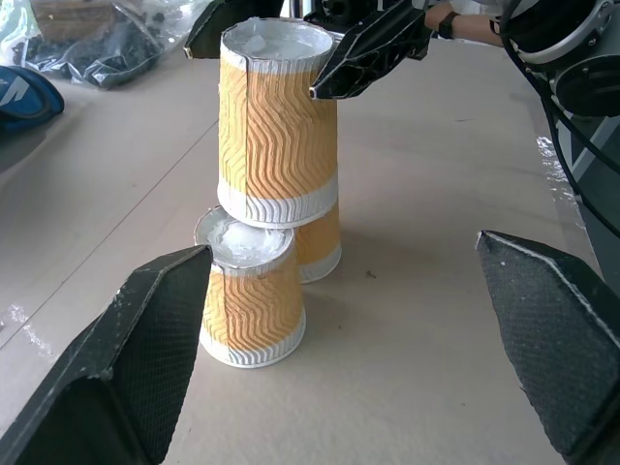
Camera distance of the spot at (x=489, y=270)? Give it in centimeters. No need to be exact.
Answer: 10 centimeters.
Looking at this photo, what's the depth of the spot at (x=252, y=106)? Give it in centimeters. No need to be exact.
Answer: 18 centimeters.
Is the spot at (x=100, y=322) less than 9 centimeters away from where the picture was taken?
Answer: Yes.
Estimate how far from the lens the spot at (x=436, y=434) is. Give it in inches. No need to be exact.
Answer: 8 inches.
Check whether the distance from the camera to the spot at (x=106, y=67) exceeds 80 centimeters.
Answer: No.
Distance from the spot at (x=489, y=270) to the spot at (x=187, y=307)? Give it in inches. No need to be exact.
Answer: 3 inches.
